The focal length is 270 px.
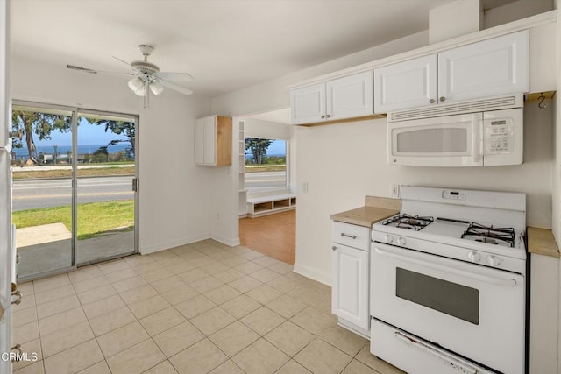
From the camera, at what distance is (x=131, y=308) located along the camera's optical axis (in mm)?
2691

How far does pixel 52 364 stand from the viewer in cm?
195

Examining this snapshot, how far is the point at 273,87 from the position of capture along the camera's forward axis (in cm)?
384

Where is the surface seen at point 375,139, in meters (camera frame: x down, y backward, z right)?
(-0.48, -2.76, 0.97)

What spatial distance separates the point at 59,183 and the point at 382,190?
3942 millimetres

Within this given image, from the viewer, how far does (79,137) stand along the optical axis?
12.0 feet

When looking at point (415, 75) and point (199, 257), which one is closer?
point (415, 75)

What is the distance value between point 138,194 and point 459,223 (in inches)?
162

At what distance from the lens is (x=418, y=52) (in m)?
2.06

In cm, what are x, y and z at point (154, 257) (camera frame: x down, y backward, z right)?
(106, -412, -191)

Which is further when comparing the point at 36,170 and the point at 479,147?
the point at 36,170

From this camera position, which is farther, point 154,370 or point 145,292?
point 145,292

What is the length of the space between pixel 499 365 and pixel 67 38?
419cm

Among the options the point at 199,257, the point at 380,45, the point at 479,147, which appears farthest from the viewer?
the point at 199,257

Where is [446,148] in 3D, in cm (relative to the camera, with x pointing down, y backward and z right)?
(-28, -197, 121)

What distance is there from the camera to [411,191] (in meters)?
2.40

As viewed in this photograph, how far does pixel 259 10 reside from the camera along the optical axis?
84.8 inches

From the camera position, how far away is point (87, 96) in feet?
11.8

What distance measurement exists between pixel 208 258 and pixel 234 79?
2.64 meters

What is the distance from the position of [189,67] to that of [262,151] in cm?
433

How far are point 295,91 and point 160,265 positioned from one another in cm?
294

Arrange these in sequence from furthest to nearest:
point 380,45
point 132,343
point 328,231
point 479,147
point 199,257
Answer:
point 199,257, point 328,231, point 380,45, point 132,343, point 479,147

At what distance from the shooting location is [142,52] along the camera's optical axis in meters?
2.84
